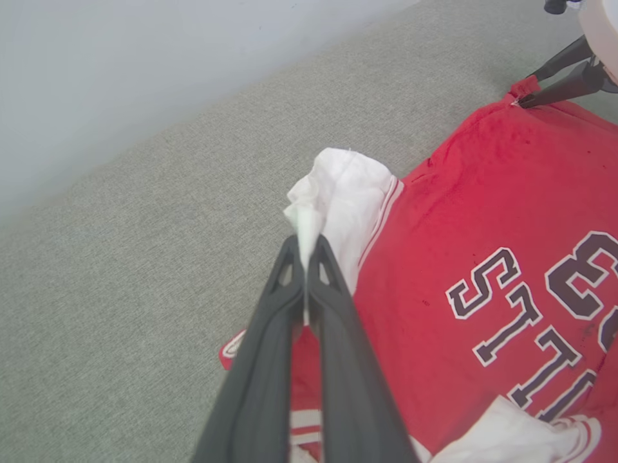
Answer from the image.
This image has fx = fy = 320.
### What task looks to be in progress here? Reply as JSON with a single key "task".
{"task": "manipulating a garment with two grippers, possibly to fold or spread it"}

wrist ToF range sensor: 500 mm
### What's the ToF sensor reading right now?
500 mm

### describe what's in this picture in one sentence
A red and white garment with lettering lies on a grey surface, with dark gripper fingers holding a white part of it in the foreground and another gripper pinching it at the upper right.

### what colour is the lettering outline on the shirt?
White, around dark letters

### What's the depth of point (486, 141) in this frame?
28.8 cm

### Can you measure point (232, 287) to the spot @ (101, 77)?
37.0 cm

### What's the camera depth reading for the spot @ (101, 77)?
40.9 cm

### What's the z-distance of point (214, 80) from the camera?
50.5 cm

